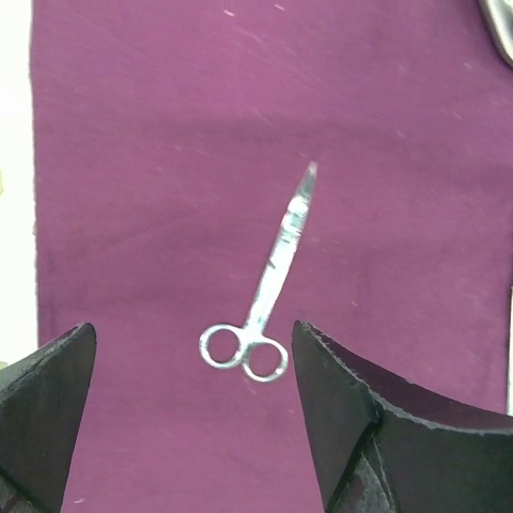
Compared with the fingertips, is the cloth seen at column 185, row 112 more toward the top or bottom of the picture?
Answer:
top
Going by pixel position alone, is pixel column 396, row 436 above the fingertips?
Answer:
no
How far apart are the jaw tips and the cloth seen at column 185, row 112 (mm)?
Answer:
146
